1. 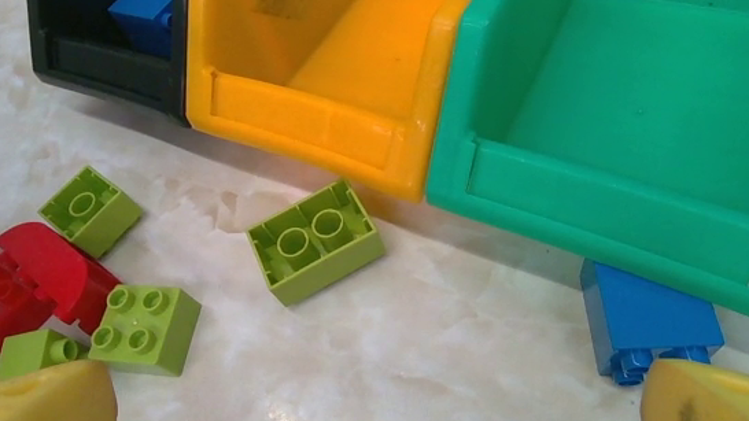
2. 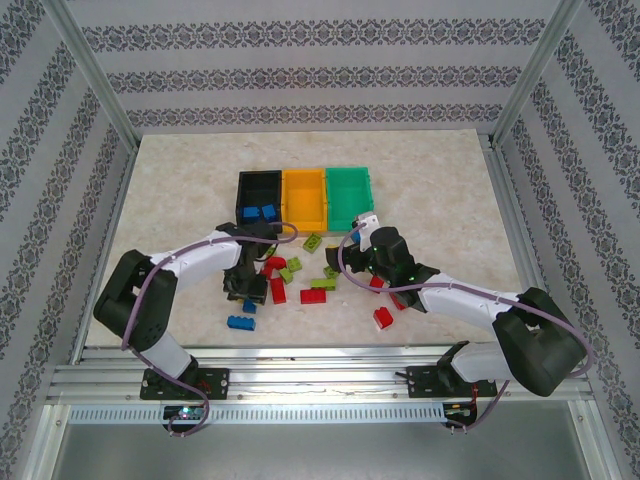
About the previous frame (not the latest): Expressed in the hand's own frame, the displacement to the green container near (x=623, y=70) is 11.7 cm right, 1.1 cm up and 18.2 cm forward.
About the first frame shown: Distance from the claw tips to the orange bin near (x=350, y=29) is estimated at 24.8 cm.
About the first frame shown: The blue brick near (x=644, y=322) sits 10.9 cm from the gripper's fingertips.
